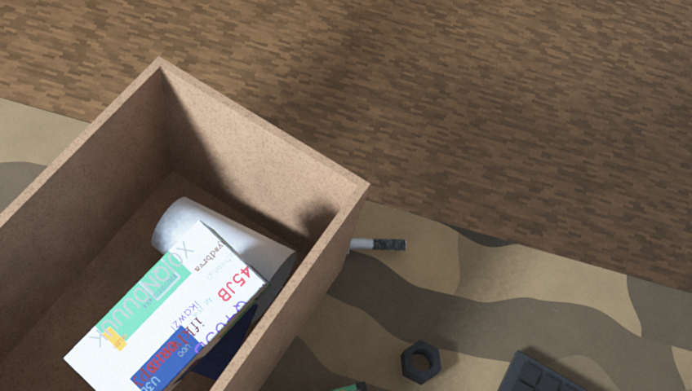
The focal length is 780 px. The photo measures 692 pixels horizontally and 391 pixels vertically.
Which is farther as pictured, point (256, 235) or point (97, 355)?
point (256, 235)

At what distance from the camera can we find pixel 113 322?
0.53 m

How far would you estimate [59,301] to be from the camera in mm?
686

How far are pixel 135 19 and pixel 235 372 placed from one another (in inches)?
63.51

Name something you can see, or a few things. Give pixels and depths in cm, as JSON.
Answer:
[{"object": "bolt", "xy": [377, 244], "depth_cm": 74.4}, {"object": "nut", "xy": [424, 351], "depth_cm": 70.2}, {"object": "box", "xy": [170, 316], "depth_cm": 52.7}]

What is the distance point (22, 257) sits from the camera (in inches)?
23.10

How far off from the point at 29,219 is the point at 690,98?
192.1 cm

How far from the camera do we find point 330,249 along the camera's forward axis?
0.60 metres

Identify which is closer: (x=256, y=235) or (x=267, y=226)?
(x=256, y=235)

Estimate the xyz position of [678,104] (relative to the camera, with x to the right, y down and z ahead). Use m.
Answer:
(0.884, -0.242, 2.062)

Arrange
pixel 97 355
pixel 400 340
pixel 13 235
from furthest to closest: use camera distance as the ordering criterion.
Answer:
pixel 400 340
pixel 13 235
pixel 97 355

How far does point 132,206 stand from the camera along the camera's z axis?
72.3 centimetres

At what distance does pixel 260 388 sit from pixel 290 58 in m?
1.38

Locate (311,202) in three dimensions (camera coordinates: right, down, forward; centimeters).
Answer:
(-2.9, 0.6, 65.3)

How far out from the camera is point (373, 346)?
70.9 centimetres

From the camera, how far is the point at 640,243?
183.9 cm

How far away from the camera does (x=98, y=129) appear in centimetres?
58.4

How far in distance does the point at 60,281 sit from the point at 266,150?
0.716ft
